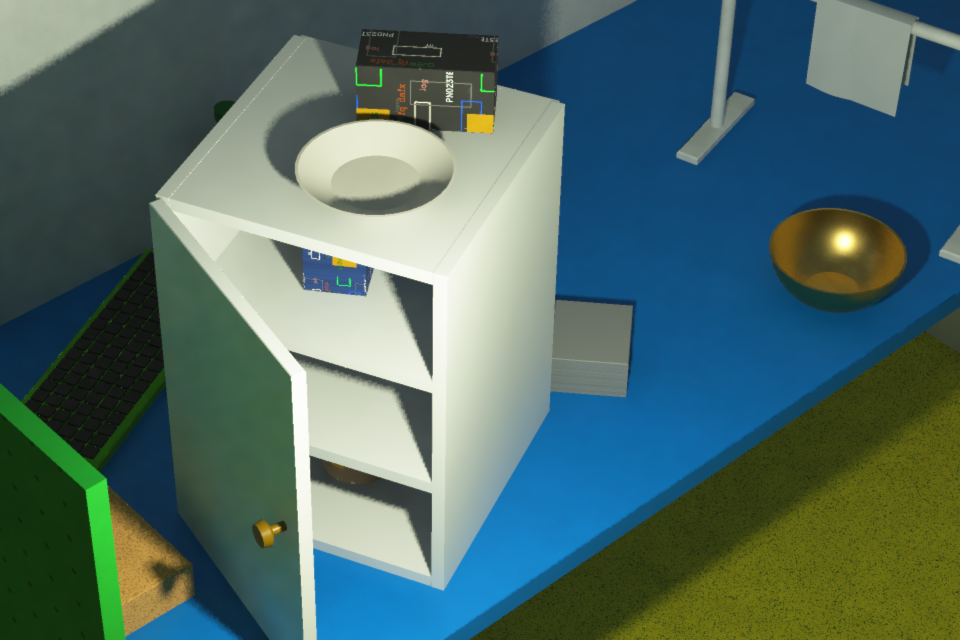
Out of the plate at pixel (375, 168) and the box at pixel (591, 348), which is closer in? plate
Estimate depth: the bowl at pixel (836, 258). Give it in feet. 9.3
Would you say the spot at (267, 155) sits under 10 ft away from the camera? Yes.
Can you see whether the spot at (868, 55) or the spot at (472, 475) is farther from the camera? spot at (868, 55)
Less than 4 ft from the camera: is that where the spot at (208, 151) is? No.
